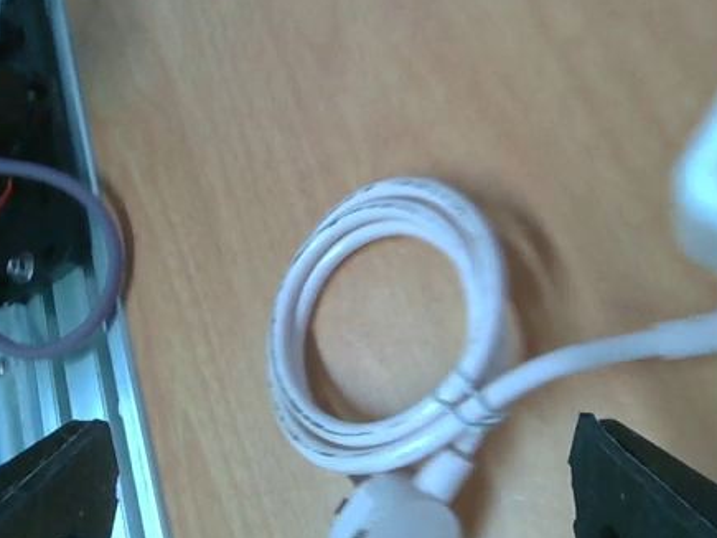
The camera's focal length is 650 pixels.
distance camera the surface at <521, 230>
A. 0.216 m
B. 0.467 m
A. 0.216 m
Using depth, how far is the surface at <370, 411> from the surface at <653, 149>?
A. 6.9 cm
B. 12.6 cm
B. 12.6 cm
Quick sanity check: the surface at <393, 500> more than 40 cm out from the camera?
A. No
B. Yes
A. No
